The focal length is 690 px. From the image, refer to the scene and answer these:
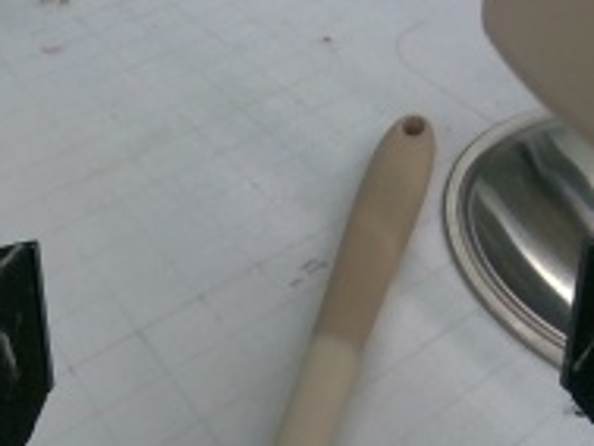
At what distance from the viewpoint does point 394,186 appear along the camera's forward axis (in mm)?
246

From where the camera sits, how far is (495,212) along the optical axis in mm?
254

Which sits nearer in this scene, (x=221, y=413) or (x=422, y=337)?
(x=221, y=413)

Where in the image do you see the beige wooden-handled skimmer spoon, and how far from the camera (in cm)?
[334, 350], 19.7 cm

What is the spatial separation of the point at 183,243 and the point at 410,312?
3.29 inches

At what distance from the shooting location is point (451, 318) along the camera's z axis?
22.7 cm

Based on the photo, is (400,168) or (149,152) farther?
(149,152)

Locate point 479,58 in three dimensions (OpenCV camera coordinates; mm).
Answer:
(85, -77, 332)

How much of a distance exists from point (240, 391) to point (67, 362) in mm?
56

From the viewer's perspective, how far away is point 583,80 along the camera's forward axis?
173 mm

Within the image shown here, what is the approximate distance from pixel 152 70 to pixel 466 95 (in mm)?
144

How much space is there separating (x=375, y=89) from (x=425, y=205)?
0.248 ft

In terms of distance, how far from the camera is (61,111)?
11.83 inches

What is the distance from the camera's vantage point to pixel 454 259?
24.5 centimetres

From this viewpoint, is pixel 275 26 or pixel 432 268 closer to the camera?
pixel 432 268

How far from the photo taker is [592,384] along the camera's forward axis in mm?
96

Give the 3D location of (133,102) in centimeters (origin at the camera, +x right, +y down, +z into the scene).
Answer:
(-7.4, -5.5, 30.6)

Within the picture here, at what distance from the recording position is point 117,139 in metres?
0.29
